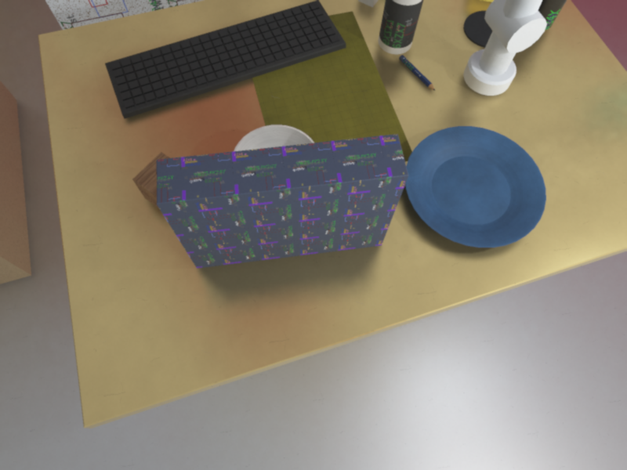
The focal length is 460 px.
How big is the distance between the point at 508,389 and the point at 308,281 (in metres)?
1.00

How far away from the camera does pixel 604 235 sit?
2.422ft

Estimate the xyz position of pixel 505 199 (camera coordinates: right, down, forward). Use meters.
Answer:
(0.316, -0.059, 0.758)

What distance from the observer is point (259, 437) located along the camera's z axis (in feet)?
4.35

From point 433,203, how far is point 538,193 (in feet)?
0.55

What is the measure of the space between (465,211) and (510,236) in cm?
7.9

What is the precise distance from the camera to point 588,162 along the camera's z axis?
0.80 meters

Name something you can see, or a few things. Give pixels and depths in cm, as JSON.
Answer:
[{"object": "plate", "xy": [476, 186], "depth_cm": 76.7}, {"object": "box", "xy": [282, 199], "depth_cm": 54.3}, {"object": "keyboard", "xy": [222, 58], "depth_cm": 85.6}, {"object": "pencil", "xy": [416, 72], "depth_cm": 86.0}]

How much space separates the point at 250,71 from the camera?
84.7 cm

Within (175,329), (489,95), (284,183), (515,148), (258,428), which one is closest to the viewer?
(284,183)

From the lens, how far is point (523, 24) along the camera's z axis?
0.71 metres

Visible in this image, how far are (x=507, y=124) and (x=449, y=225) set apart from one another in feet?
0.81

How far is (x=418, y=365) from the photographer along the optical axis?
1.42 m

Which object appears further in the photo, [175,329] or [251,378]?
[251,378]

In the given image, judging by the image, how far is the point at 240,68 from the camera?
0.85 m

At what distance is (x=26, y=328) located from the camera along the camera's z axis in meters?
1.44

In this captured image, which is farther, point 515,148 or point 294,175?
point 515,148

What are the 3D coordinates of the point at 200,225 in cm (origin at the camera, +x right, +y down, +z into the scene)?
(-14.1, -1.2, 57.4)
